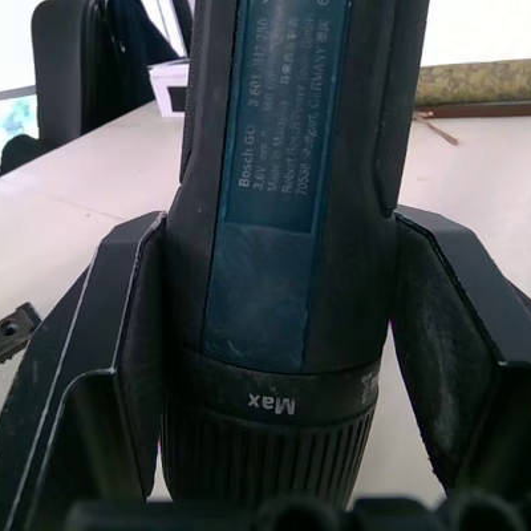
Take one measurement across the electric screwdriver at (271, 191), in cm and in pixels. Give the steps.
Real size: about 3.1 cm
Opposite edges: (182, 181), (395, 206)
Size in the image = sqrt((395 - 182)^2 + (206 - 181)^2) = 214 px
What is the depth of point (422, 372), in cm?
7.3
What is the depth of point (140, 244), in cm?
7.5
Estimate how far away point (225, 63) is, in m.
0.07
